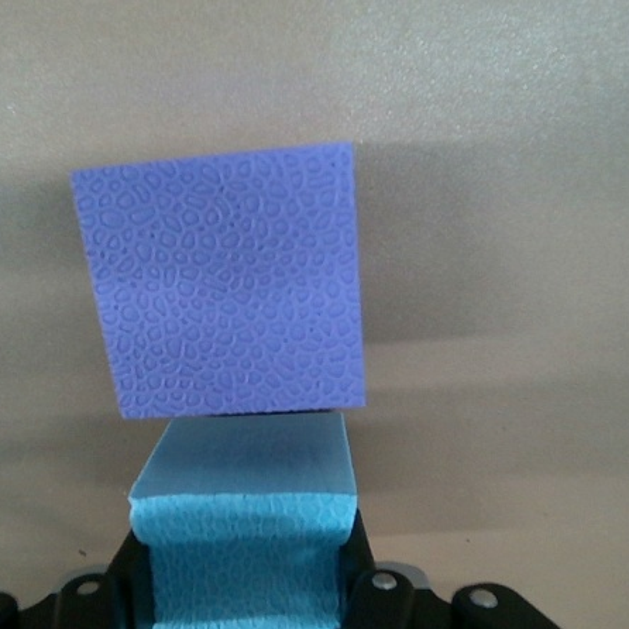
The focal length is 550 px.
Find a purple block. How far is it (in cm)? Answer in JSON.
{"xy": [222, 257], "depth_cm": 12.0}
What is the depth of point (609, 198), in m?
0.165
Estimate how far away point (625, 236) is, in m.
0.169
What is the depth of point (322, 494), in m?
0.130
